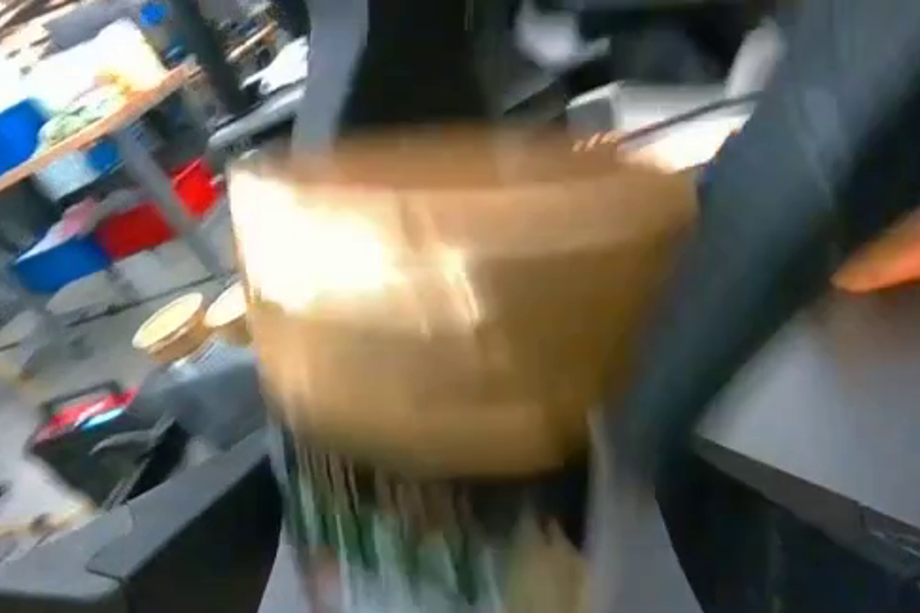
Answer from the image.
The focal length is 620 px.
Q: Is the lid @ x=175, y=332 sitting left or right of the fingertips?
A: left
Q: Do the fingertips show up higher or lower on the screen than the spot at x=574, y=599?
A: Higher.
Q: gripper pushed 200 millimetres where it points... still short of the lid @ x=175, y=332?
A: Yes.
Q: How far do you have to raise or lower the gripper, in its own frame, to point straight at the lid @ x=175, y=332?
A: Down 98 millimetres.
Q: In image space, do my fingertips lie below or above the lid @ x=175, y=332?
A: Below.
